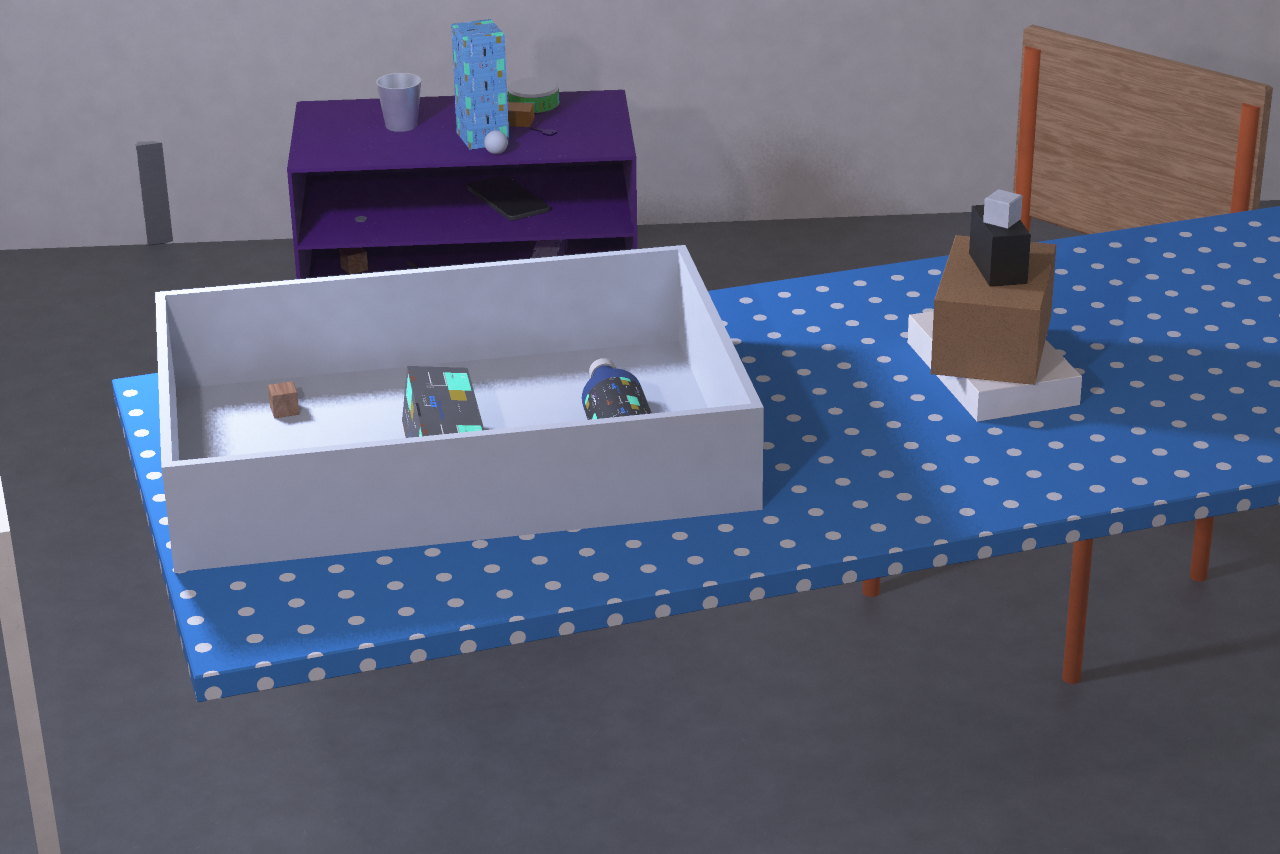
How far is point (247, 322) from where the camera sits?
9.174ft

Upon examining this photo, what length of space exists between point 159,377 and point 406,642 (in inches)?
17.11

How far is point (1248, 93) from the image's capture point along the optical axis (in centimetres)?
366.6

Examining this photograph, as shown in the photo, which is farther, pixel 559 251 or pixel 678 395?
pixel 559 251

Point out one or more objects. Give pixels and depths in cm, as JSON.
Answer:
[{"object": "cube", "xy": [1002, 208], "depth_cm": 271.4}]

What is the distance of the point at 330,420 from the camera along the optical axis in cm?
274.9

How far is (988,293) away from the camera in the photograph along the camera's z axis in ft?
8.922

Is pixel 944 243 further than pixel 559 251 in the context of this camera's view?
Yes

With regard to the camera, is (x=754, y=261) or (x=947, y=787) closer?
(x=947, y=787)

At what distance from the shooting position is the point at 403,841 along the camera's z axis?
137.37 inches

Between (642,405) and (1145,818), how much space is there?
1.262 metres

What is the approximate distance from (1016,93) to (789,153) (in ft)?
1.608

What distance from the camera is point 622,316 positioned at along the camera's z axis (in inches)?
113.36

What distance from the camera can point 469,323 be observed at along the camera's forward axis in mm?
2848

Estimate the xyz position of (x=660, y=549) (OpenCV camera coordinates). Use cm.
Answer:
(2.1, 12.3, 250.9)

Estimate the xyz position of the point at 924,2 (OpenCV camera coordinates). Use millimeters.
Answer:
(583, -870, 5115)

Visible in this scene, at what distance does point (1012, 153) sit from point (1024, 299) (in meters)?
2.649

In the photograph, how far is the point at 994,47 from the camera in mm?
5173
